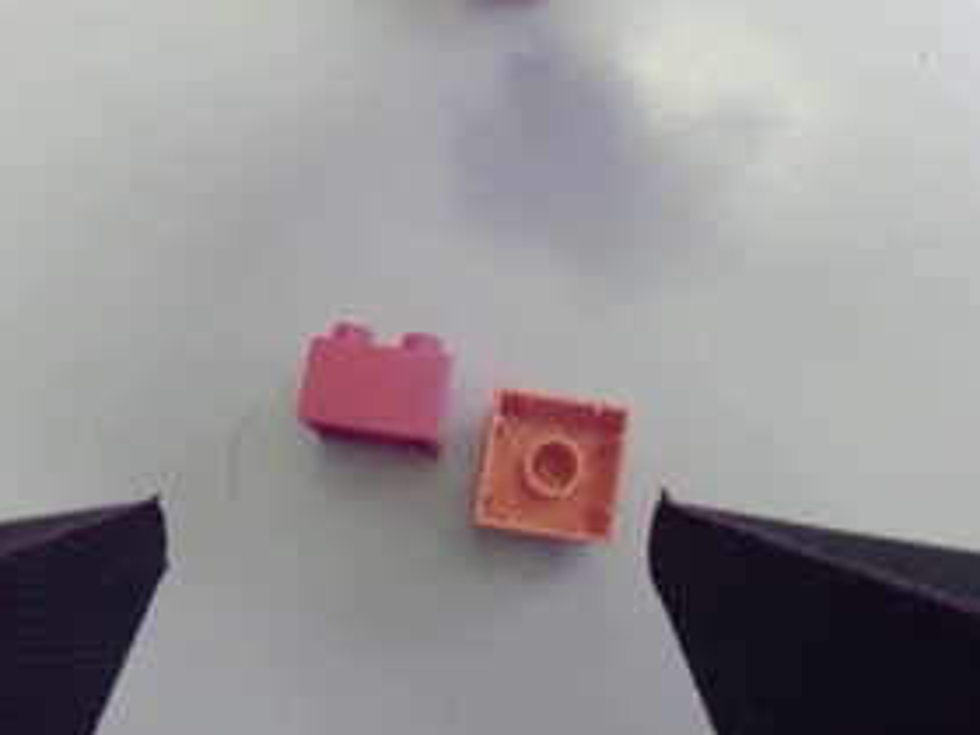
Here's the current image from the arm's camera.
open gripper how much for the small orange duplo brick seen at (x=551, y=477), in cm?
Roughly 3.3 centimetres.
